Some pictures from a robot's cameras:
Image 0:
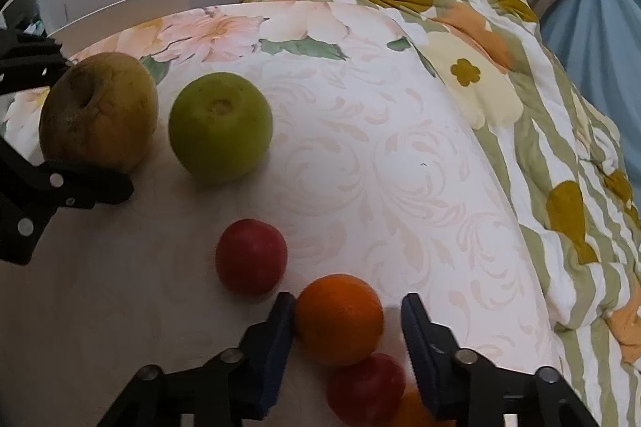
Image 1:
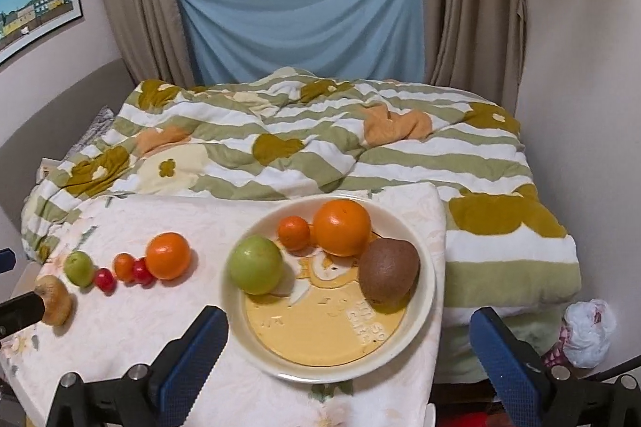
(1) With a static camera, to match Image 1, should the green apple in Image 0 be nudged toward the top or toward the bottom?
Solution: toward the bottom
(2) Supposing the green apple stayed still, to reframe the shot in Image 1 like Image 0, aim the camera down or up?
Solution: down
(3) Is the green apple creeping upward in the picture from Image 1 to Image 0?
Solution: yes
